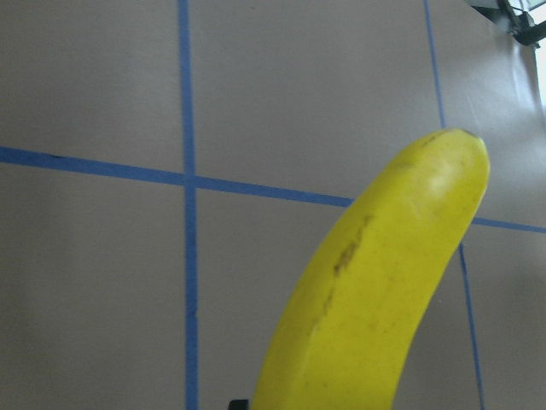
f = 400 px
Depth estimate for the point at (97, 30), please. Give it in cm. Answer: about 29.7 cm
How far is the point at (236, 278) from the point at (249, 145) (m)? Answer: about 0.121 m
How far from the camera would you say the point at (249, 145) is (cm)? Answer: about 36.2 cm
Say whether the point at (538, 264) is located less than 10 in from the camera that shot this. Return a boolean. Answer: false
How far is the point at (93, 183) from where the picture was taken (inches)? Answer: about 10.8 in
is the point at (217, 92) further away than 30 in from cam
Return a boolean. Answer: false
